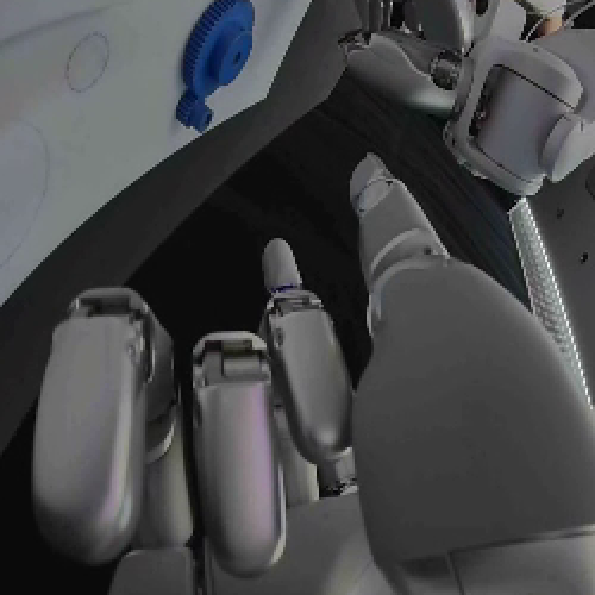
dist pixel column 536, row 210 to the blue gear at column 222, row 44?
279.6 centimetres
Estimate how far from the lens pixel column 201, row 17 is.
16.8 centimetres
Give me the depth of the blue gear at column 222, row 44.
18.3 centimetres
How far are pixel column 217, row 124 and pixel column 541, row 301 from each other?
228.0 centimetres
